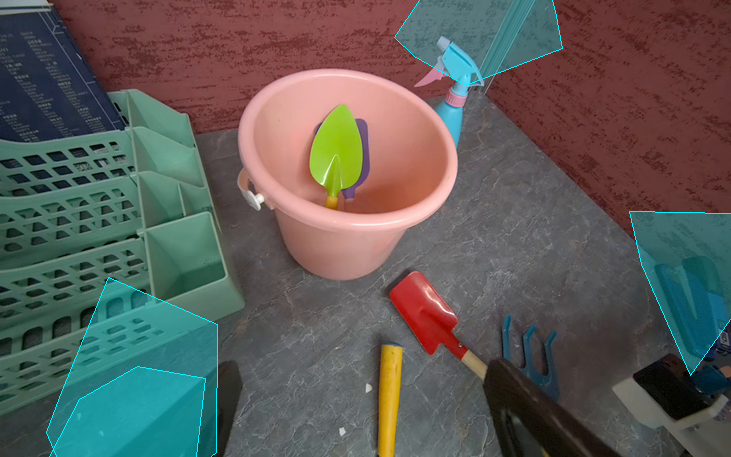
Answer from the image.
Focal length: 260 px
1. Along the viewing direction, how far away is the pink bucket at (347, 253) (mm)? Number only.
278
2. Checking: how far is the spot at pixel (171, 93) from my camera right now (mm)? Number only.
424
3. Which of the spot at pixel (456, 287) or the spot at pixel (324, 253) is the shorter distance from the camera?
spot at pixel (324, 253)
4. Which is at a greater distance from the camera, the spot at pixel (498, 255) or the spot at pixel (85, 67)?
spot at pixel (498, 255)
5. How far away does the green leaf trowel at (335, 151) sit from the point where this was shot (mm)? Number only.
349
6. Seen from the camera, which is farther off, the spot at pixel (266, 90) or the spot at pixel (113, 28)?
spot at pixel (113, 28)
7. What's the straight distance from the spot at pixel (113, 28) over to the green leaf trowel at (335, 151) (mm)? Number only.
329
